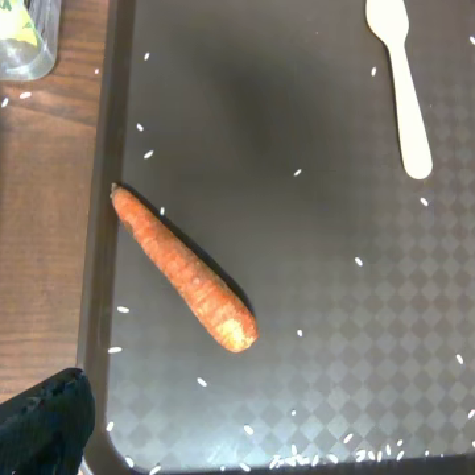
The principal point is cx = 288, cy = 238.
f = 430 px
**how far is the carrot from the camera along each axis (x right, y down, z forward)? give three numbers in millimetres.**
-42, 40, 249

